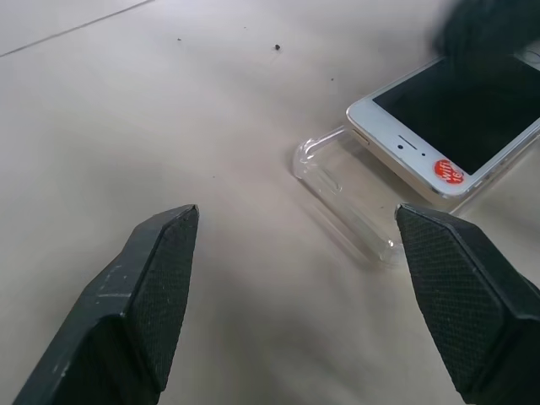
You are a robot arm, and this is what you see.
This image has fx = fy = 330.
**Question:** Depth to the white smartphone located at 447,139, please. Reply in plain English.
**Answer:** Close to 131 millimeters.

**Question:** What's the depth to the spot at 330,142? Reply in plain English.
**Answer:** Maybe 141 millimeters.

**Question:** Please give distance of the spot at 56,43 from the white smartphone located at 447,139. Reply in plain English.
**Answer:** Around 193 millimeters, point to point.

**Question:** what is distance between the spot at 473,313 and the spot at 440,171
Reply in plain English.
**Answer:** It's about 70 millimeters.

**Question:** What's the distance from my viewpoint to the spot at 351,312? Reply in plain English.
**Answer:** Roughly 99 millimeters.

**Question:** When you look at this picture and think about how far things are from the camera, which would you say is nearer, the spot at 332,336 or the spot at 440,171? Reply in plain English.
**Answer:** Should be the spot at 332,336.

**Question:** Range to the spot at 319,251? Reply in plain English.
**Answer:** Estimated at 113 millimeters.

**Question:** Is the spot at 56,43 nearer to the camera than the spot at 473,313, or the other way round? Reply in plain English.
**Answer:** The spot at 473,313, it seems.

